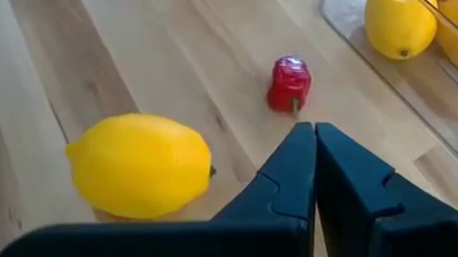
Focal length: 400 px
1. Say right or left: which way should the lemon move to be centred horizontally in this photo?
Right.
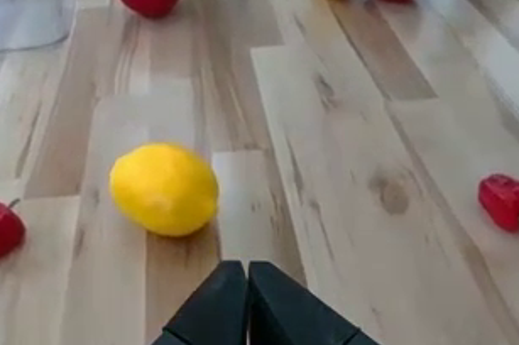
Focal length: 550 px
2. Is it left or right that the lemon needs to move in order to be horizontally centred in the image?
Right.
